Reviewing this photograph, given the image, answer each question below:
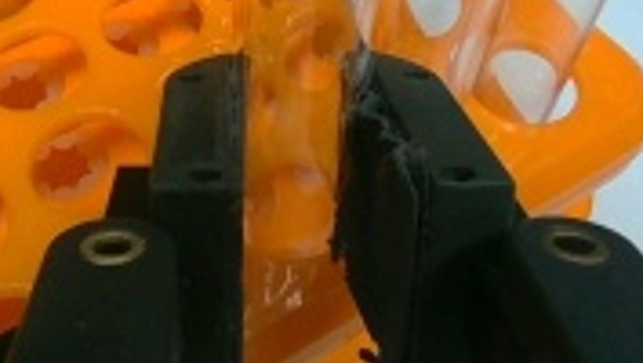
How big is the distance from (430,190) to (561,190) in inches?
2.38

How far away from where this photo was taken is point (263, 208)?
0.090m

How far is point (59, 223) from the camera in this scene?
0.113 m

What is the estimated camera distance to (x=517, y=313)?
2.76 inches

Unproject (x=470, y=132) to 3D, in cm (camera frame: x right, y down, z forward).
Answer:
(1.5, -0.5, 8.2)

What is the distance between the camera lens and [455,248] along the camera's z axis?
0.250 feet

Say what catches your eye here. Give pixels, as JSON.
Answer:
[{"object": "uncapped clear glass test tube", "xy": [306, 5]}]

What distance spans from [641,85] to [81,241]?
0.101 metres

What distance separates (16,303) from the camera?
0.349ft

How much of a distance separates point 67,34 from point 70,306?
0.083 metres

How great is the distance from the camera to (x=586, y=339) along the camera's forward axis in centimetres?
6.2

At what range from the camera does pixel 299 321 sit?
0.097 meters

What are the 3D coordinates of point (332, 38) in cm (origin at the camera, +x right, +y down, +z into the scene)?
(0.1, -1.4, 7.5)

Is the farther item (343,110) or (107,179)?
(107,179)

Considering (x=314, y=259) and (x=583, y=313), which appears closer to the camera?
(x=583, y=313)

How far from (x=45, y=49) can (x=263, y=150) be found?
0.066m

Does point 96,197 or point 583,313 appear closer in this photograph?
point 583,313

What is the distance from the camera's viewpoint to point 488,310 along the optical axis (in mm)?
77
